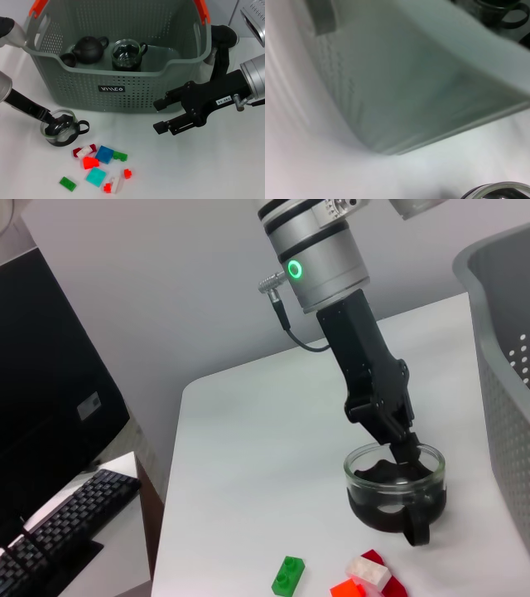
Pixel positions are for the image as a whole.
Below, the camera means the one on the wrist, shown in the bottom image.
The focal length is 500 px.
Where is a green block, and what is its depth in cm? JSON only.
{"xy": [287, 576], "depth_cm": 40.4}
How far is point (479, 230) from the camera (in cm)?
71.6
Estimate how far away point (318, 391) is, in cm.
63.5
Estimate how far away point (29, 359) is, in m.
0.771
